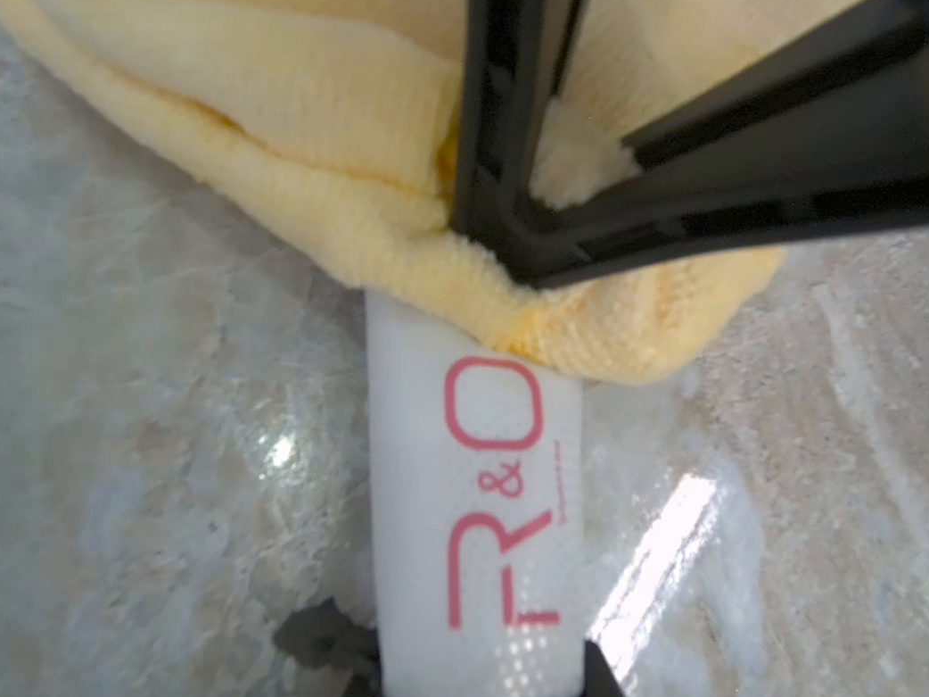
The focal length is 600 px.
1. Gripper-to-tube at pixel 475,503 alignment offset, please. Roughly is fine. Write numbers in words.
Left zero centimetres; up three centimetres.
